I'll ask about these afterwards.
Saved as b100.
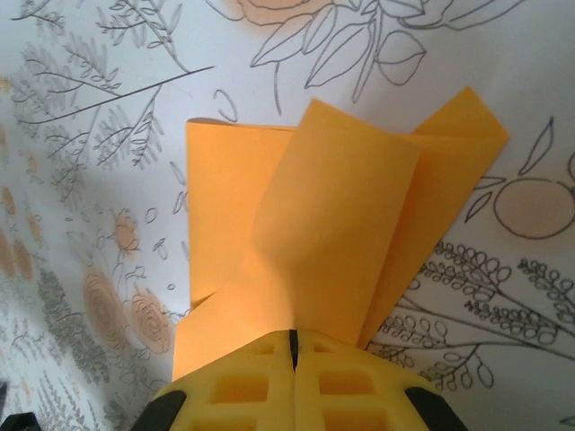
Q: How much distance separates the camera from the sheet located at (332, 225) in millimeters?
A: 79
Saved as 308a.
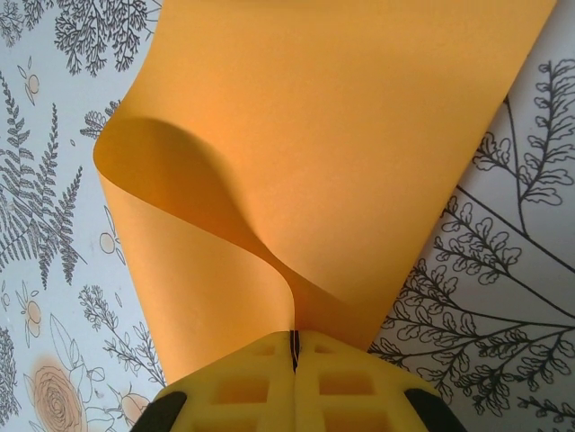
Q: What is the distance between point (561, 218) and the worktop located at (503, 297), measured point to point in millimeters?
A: 19
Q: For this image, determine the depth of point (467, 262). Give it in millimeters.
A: 74
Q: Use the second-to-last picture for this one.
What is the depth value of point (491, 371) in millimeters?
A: 68
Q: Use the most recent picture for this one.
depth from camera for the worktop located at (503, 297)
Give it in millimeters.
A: 72
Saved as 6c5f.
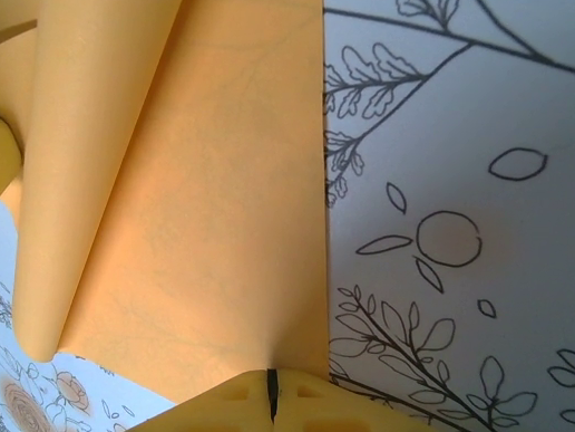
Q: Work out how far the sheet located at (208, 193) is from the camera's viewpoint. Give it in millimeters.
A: 83
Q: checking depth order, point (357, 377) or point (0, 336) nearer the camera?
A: point (357, 377)
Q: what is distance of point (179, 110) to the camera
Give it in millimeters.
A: 80
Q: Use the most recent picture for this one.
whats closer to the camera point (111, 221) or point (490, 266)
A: point (490, 266)
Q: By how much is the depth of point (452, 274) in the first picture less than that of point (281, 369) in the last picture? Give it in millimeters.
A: 21
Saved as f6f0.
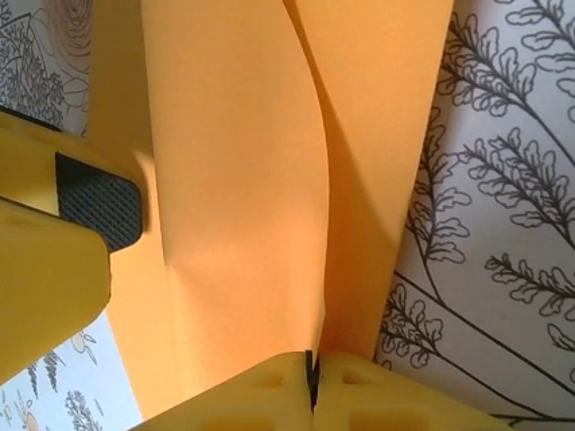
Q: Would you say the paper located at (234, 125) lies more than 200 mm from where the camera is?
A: no
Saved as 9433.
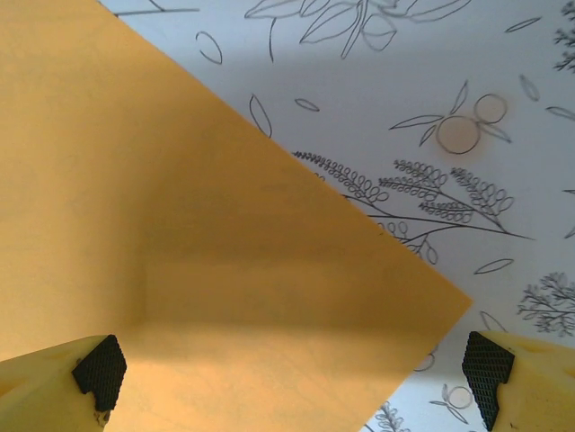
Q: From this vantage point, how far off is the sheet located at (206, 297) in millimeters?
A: 106
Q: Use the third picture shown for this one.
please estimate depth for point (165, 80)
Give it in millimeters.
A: 79
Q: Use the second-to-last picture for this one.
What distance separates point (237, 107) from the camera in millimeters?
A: 96
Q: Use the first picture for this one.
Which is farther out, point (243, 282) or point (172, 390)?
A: point (243, 282)
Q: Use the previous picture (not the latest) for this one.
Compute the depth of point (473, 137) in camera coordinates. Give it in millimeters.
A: 73
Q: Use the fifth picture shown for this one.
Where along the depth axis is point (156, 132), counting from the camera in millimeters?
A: 103
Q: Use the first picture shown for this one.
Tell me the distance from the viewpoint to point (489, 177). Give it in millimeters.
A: 62
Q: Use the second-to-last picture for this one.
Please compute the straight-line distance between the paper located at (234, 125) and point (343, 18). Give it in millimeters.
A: 29
